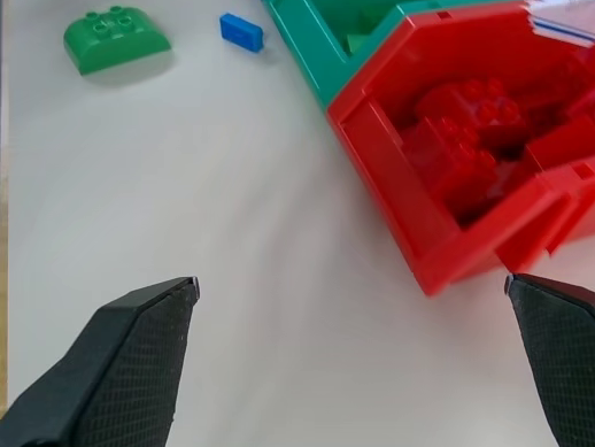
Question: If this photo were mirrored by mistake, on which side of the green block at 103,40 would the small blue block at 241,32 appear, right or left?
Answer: left

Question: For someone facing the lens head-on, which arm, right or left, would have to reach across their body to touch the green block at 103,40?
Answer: left

